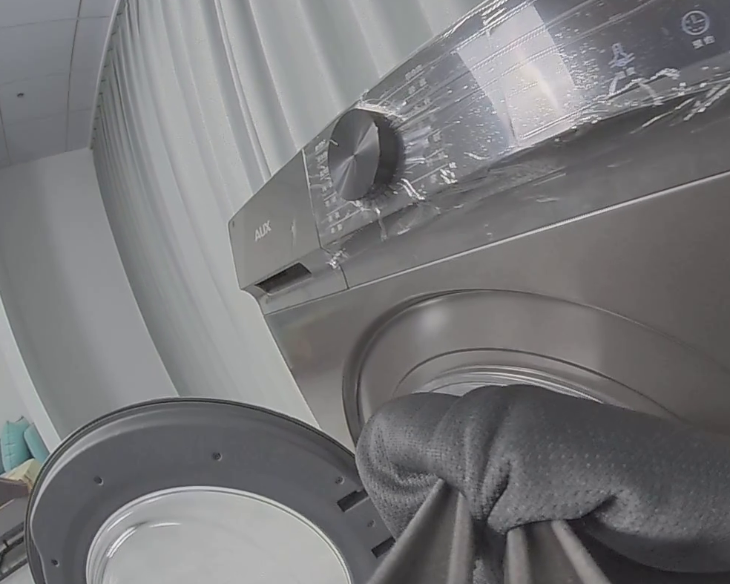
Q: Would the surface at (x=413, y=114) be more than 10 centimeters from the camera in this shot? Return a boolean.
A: True
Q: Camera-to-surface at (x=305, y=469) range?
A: 40.1 centimeters.
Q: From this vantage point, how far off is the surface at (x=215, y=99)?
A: 141.7 centimeters.
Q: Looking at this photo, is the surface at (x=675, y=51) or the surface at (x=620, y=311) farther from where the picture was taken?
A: The surface at (x=620, y=311).
